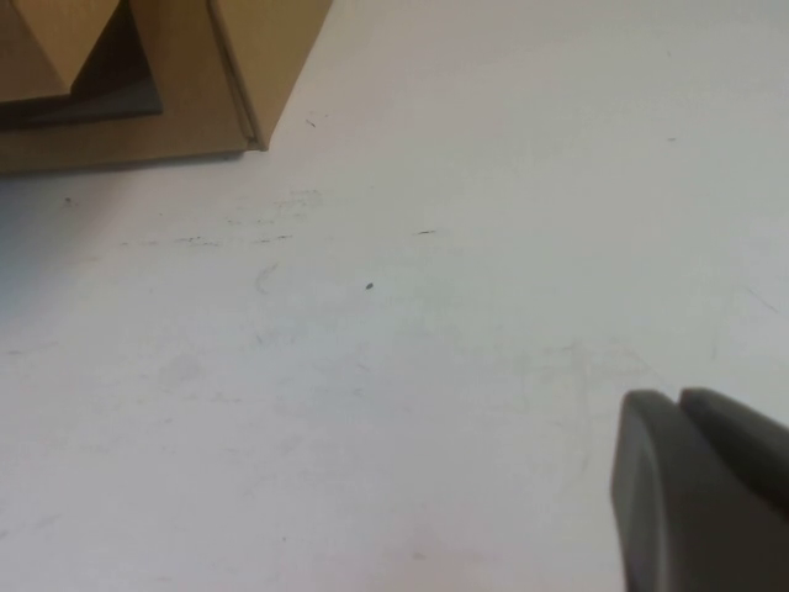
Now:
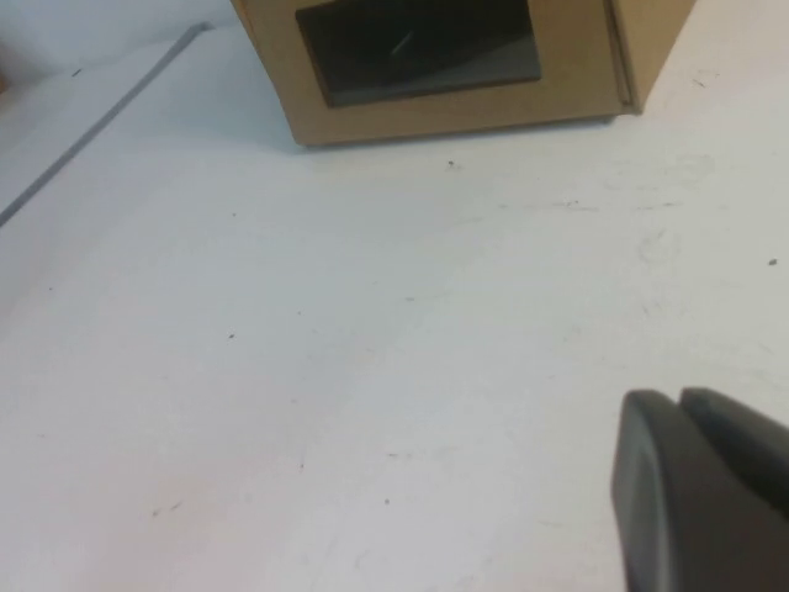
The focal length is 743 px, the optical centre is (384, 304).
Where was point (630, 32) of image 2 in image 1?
[243, 71]
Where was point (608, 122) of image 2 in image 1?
[235, 158]
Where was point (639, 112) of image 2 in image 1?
[264, 148]
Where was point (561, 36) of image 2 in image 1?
[175, 70]
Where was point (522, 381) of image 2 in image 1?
[133, 428]
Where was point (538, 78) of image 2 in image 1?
[159, 112]
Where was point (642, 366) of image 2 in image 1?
[254, 398]
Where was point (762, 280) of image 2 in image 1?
[362, 305]
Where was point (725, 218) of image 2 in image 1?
[333, 249]
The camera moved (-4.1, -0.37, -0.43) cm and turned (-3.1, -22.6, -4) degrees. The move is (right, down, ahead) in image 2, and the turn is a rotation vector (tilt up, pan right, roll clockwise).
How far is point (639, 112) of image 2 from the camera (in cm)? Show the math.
Match in image 1: (264, 148)
Lens distortion: small
Without the rotation = (264, 148) rotated by (3.1, 22.6, 4) degrees = (575, 104)
Disparity in x = 575 - 639 = -64 px
Pixels from centre = 575 - 384 = 191 px
Depth = (focal length * move right - pixels from centre * move ahead) / disparity = (743 * (-4.1) - 191 * (-0.43)) / (-64) = (-3046.3 - (-82.13)) / (-64) = -2964.17 / (-64) = 46.3 cm
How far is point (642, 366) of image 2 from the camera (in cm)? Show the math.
Match in image 1: (254, 398)
Lens distortion: small
Without the rotation = (254, 398) rotated by (3.1, 22.6, 4) degrees = (546, 359)
Disparity in x = 546 - 642 = -96 px
Pixels from centre = 546 - 384 = 162 px
Depth = (focal length * move right - pixels from centre * move ahead) / disparity = (743 * (-4.1) - 162 * (-0.43)) / (-96) = (-3046.3 - (-69.66)) / (-96) = -2976.64 / (-96) = 31.0 cm
